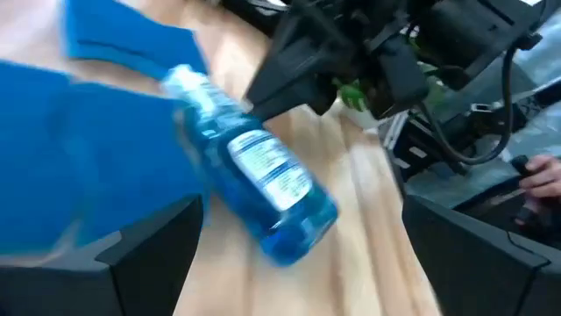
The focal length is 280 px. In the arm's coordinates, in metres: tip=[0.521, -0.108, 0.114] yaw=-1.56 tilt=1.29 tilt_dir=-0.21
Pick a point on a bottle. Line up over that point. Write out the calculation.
Bottle: at (262, 183)
Where the gripper would land: (200, 300)
Offset right in the image ≈ 0.009 m
Offset up in the image ≈ 0.063 m
Image right, in the arm's axes = (cos(yaw), sin(yaw)) = (cos(-1.56), sin(-1.56)) = (0.011, -1.000)
Image up, in the arm's axes = (-sin(yaw), cos(yaw)) = (1.000, 0.011)
Move = offset right × image right + offset up × image up = 0.009 × (0.011, -1.000) + 0.063 × (1.000, 0.011) = (0.063, -0.008) m
Goal = tip + move = (0.521, -0.108) + (0.063, -0.008) = (0.584, -0.116) m
Length of the move = √(0.063² + (-0.008)²) = 0.064 m
Lined up already (within 0.02 m)? 0.064 ≥ 0.02, so no
